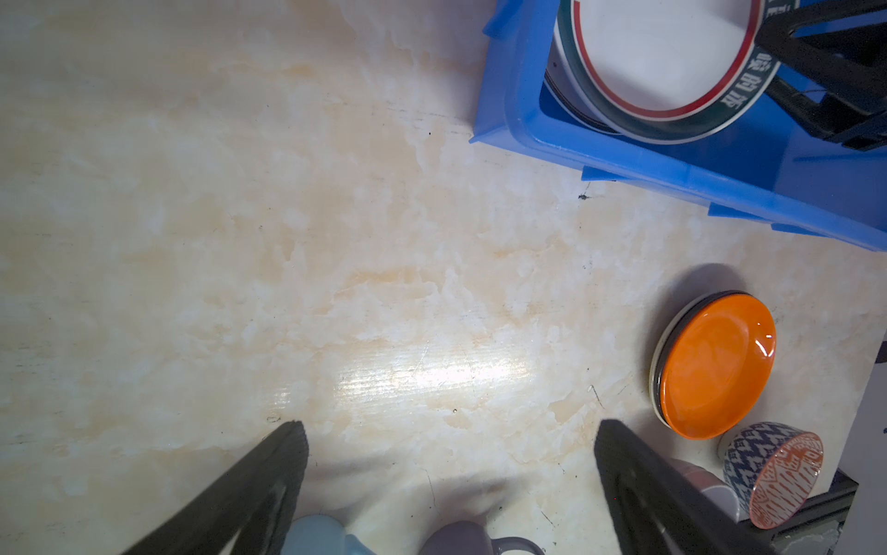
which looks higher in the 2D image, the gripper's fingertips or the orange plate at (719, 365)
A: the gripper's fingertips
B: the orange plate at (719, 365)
B

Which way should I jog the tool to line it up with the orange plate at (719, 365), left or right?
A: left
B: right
B

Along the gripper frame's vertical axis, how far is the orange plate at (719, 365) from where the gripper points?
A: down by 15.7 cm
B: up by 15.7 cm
A

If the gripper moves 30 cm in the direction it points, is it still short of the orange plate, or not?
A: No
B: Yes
A

